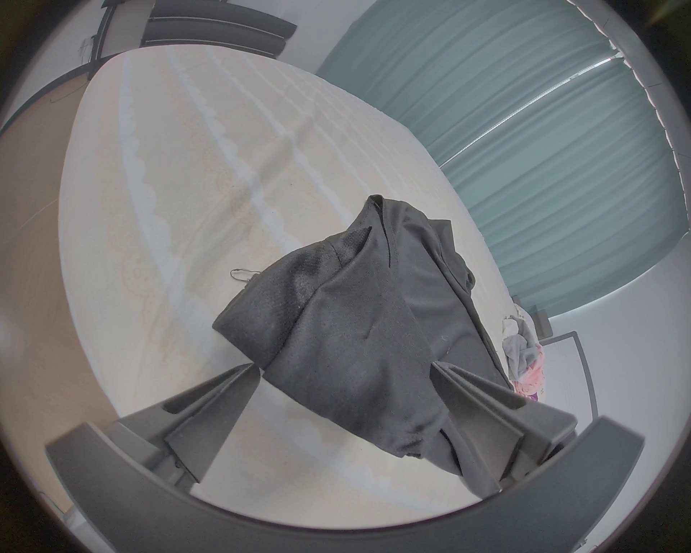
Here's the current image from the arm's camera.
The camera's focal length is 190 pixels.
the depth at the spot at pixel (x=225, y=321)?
0.084 metres
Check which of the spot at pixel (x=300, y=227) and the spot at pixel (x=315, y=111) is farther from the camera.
the spot at pixel (x=315, y=111)
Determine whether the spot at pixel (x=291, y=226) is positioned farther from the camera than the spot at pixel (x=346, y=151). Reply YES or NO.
NO
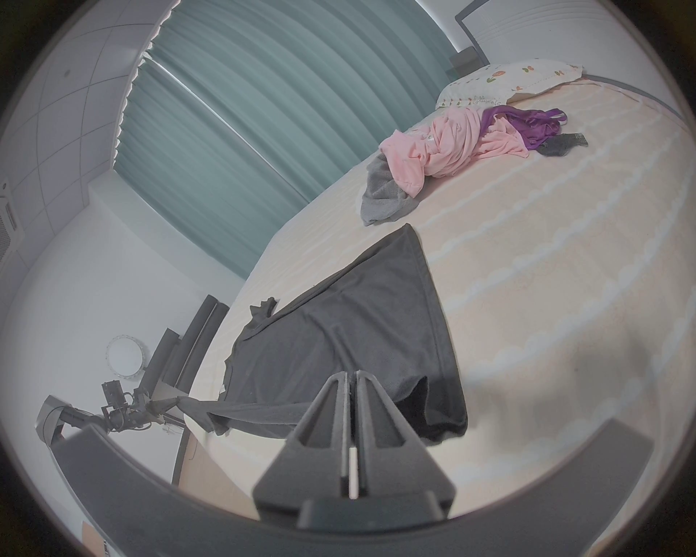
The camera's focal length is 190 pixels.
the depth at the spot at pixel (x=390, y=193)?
0.350 metres
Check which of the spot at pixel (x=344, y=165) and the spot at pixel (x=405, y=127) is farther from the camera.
the spot at pixel (x=344, y=165)
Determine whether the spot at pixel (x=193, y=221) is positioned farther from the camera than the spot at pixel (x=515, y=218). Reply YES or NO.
YES
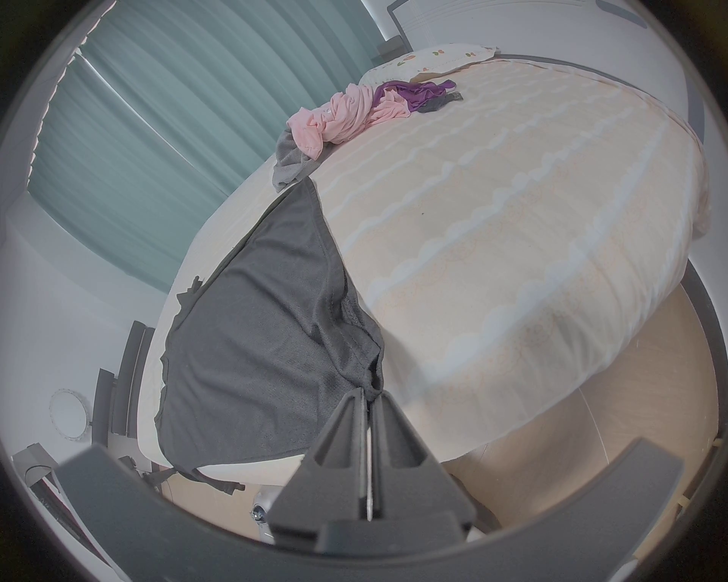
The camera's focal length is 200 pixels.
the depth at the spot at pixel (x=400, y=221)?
0.186 metres
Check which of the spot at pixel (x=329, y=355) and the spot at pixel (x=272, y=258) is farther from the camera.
the spot at pixel (x=272, y=258)
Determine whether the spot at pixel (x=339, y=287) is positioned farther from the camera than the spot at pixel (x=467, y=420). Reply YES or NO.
YES
